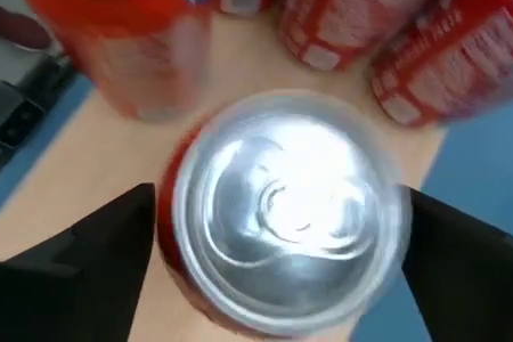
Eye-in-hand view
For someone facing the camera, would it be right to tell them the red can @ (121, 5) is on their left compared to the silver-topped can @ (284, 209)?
No.

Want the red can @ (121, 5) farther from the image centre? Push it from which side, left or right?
Right.

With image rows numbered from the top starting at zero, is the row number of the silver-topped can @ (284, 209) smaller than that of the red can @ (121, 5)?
No.

